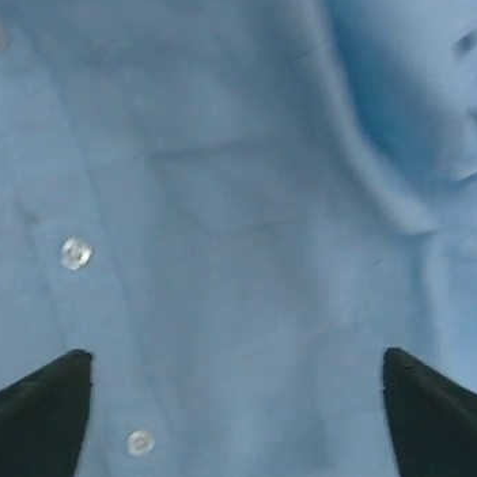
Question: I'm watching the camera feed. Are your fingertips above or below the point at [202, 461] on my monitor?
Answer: above

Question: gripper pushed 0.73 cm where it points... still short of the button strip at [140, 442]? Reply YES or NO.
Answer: YES

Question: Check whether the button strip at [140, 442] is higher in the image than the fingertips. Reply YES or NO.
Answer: NO

